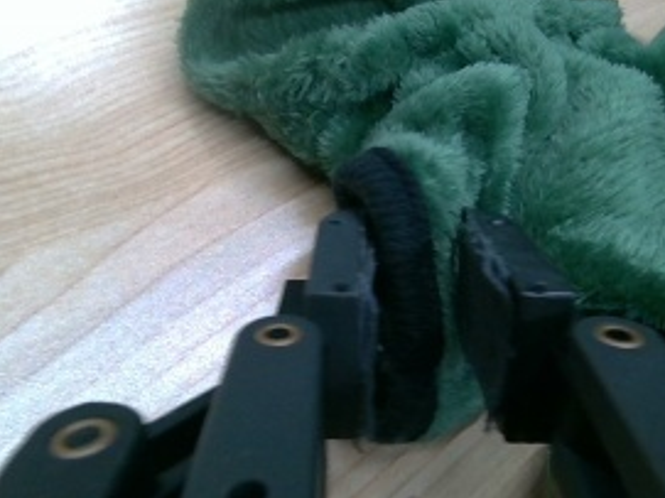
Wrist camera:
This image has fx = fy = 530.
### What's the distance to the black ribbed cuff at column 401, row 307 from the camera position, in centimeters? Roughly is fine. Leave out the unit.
9

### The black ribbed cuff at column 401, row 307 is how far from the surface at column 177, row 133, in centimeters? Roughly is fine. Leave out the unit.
7

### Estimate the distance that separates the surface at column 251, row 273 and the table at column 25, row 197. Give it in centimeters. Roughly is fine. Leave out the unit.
5

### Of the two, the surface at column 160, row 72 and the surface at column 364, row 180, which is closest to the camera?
surface at column 364, row 180

